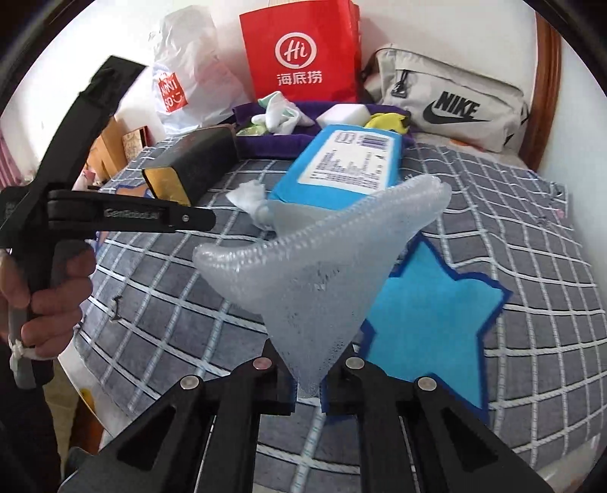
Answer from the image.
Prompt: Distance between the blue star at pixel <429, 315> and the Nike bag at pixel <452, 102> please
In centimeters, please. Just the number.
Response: 41.2

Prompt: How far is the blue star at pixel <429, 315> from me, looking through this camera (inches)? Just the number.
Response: 5.8

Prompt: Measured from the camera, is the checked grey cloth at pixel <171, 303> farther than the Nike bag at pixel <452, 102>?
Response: No

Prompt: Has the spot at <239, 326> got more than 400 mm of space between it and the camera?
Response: No

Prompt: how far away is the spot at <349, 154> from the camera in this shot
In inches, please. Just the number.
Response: 7.5

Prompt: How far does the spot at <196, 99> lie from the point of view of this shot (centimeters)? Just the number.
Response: 37.9

